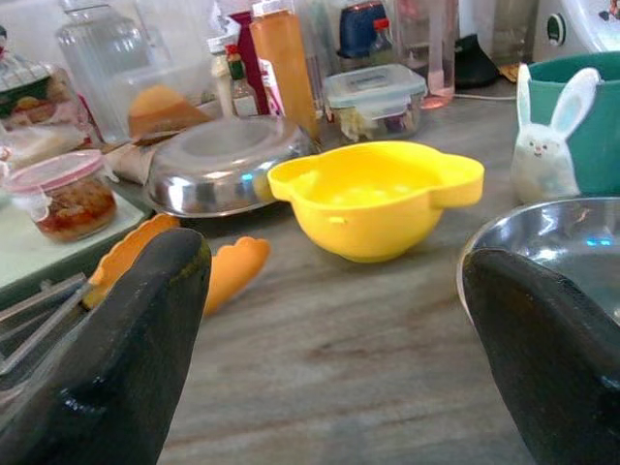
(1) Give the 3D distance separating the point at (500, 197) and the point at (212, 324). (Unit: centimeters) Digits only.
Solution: 23.2
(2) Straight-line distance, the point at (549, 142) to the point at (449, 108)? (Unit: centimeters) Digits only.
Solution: 31.7
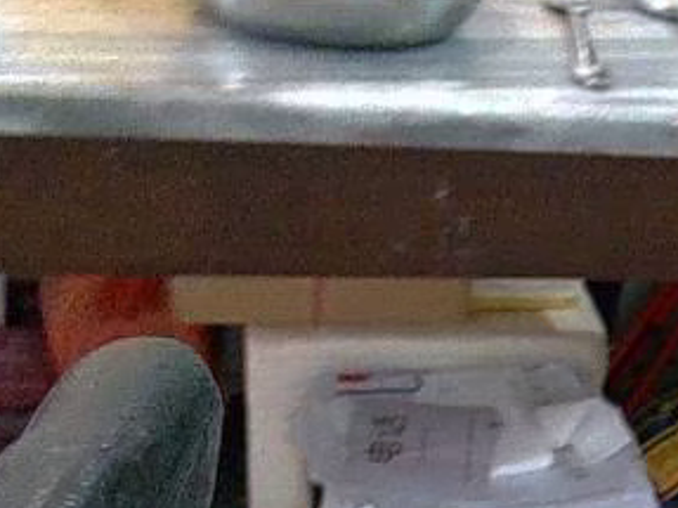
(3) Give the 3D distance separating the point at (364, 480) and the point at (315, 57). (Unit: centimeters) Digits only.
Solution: 52.0
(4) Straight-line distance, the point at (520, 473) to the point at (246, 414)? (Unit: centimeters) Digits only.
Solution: 31.7
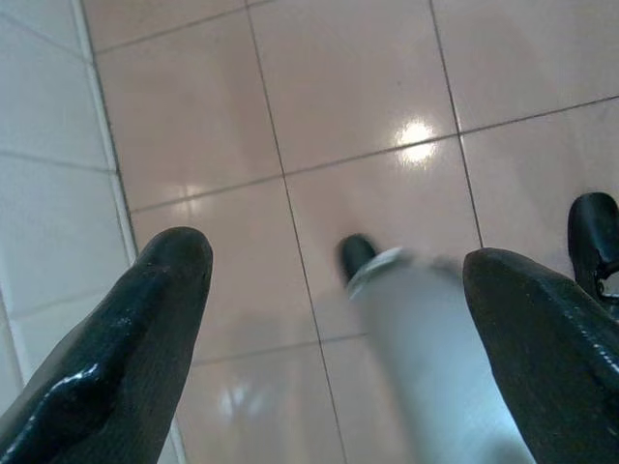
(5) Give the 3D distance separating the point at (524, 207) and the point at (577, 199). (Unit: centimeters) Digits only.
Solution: 7.3
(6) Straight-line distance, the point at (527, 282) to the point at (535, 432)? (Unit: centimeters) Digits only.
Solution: 2.8
